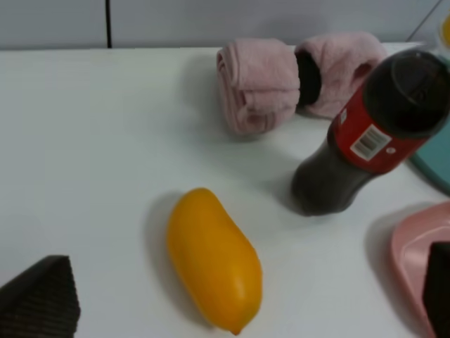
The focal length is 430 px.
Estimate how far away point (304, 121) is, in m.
0.481
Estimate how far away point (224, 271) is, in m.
0.330
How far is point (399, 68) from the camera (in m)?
0.272
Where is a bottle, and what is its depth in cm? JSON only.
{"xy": [399, 108], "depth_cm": 27.1}
